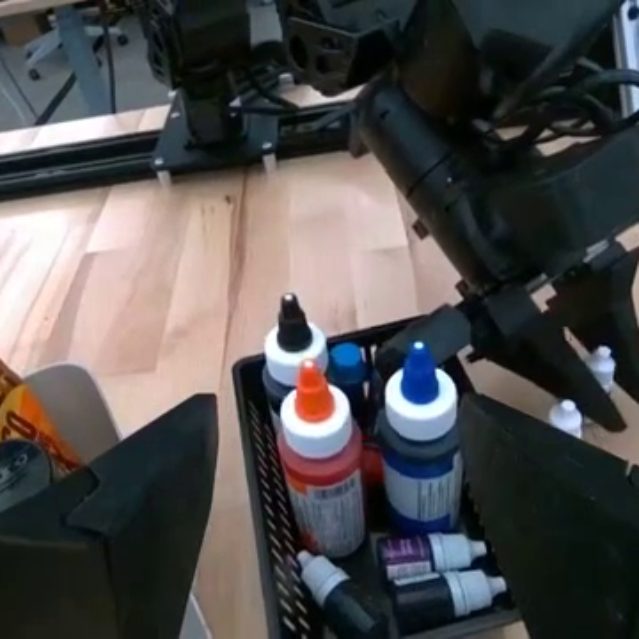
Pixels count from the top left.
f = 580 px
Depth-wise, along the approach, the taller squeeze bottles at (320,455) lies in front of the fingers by 9.3 centimeters.
